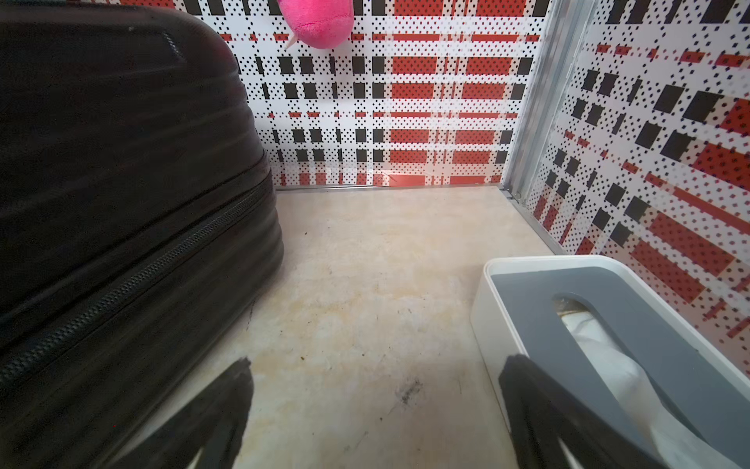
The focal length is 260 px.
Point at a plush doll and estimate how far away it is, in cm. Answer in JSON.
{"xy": [321, 20], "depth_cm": 28.6}
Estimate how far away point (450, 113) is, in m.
0.444
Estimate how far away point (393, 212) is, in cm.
41.8
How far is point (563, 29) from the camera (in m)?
0.369
